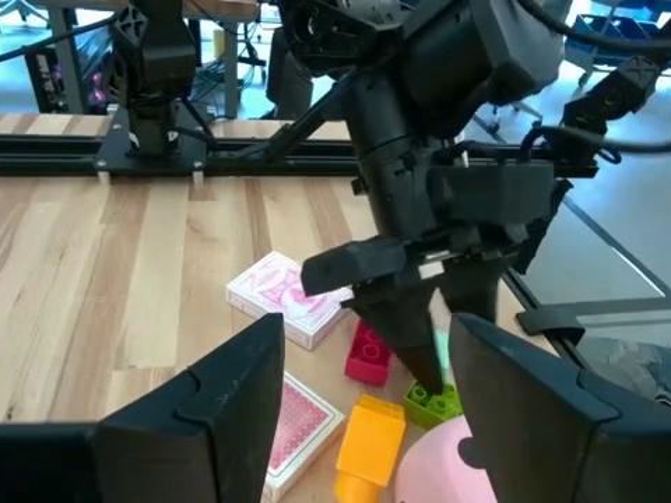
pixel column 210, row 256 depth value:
17.4 inches
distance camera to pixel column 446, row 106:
10.5 inches
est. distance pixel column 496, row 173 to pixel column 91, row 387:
11.9 inches
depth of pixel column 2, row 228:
17.3 inches
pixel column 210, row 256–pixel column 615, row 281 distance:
79.5 inches
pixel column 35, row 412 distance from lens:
11.6 inches
